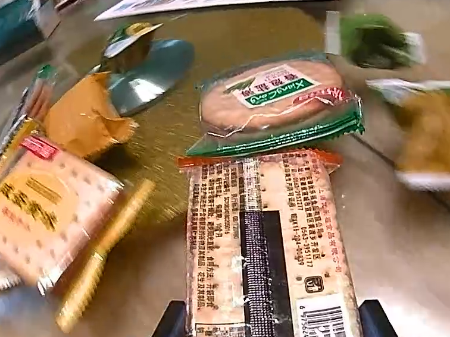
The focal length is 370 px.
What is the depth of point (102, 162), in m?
0.218
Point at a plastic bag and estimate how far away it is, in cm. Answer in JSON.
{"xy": [270, 105], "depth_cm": 15.8}
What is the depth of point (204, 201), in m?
0.138
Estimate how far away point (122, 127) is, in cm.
19.4
